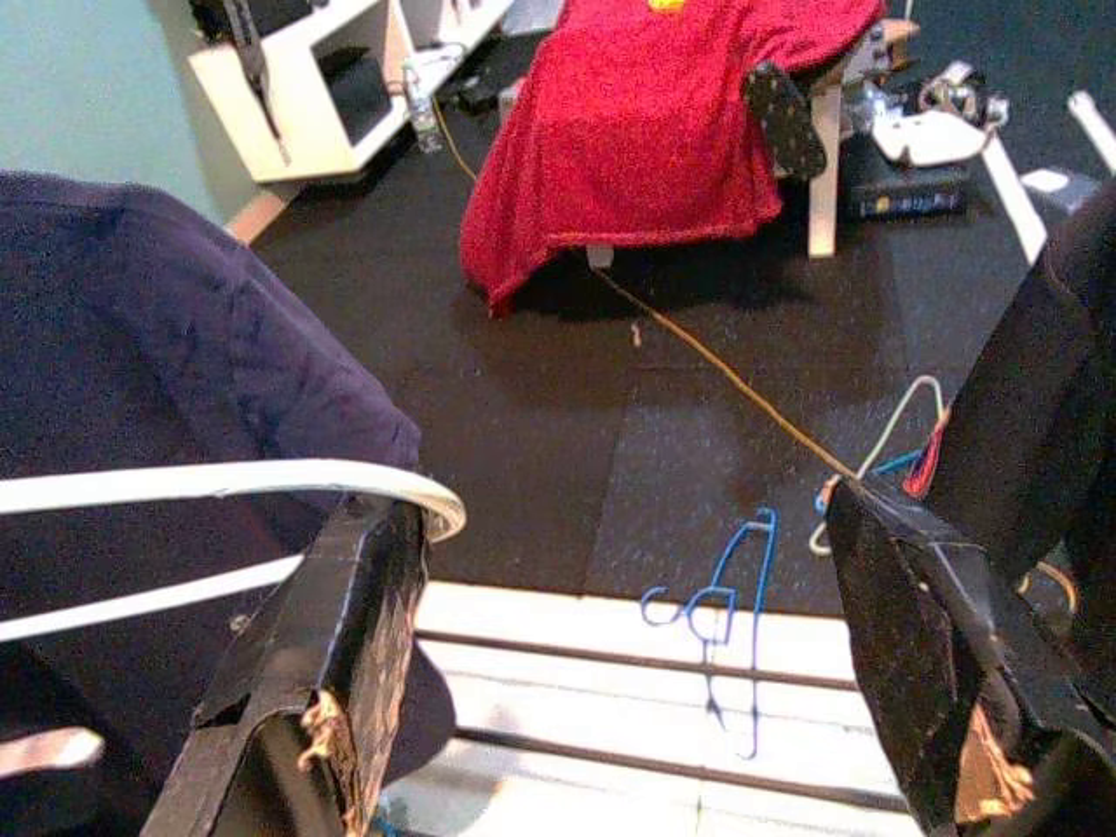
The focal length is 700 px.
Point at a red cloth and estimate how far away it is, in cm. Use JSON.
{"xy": [625, 147], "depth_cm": 109.8}
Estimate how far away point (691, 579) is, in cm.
92.3
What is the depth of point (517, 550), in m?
1.014
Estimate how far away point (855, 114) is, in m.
1.391
